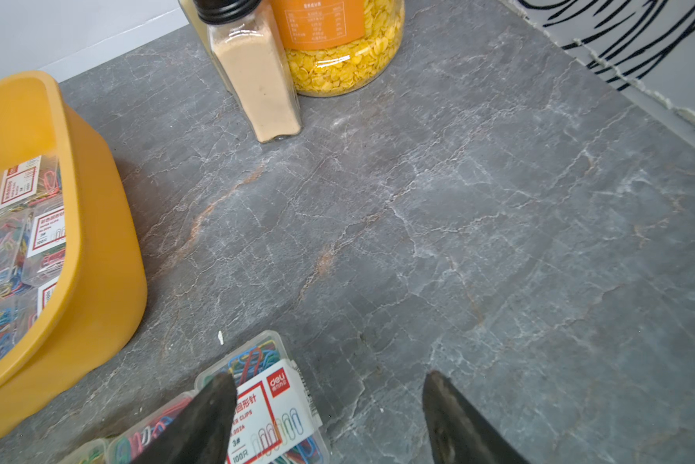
Q: Going 43 cm along the direction the fingers point: short of the yellow storage box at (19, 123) still?
A. Yes B. No
A: B. No
Q: Going 8.4 cm along the direction the fingers point: short of the jar at (330, 71) still?
A. No B. Yes
A: B. Yes
Q: How far up or down in the gripper frame must the TCP shift to be aligned with the yellow storage box?
A. 6.6 cm up B. 6.6 cm down
A: A. 6.6 cm up
Q: Is the yellow storage box right of the gripper or left of it?
A. right B. left
A: B. left
Q: how do i move the hand so it points straight at the jar at (330, 71), left/right and up/down
A. 0.1 cm to the left and 10.3 cm down B. 0.1 cm to the left and 10.3 cm up
A: B. 0.1 cm to the left and 10.3 cm up
